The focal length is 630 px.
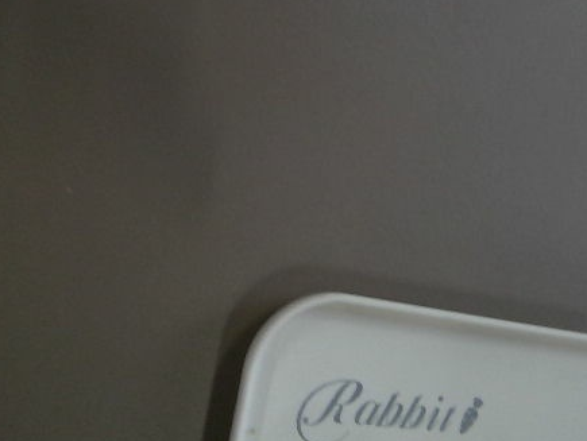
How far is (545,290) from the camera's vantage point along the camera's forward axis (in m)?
0.29

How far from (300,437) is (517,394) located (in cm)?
10.6

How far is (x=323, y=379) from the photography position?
0.26 metres

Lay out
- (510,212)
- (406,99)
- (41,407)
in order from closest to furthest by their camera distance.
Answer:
1. (41,407)
2. (406,99)
3. (510,212)

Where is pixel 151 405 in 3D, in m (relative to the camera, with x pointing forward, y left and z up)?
(0.234, 0.052, -0.068)

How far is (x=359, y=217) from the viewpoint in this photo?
0.26m

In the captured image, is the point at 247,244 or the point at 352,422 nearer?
the point at 247,244

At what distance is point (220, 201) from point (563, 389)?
18.9 centimetres

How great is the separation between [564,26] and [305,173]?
0.464 feet

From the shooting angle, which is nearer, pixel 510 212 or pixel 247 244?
pixel 247 244

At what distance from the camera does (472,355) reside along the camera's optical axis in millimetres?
280

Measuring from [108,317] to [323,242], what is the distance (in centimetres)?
8.6

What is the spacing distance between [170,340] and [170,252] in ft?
0.11

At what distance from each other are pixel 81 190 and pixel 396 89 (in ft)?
0.42

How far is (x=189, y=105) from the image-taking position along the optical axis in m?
0.23

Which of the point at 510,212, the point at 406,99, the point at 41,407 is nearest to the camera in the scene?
the point at 41,407

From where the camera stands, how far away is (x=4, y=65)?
8.03 inches

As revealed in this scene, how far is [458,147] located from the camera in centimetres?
26.8

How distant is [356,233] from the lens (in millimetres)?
256

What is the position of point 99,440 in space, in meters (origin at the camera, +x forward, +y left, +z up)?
(0.229, 0.070, -0.079)

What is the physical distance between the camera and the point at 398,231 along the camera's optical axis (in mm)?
262

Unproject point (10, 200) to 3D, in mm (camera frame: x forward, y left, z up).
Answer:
(210, 95, 7)
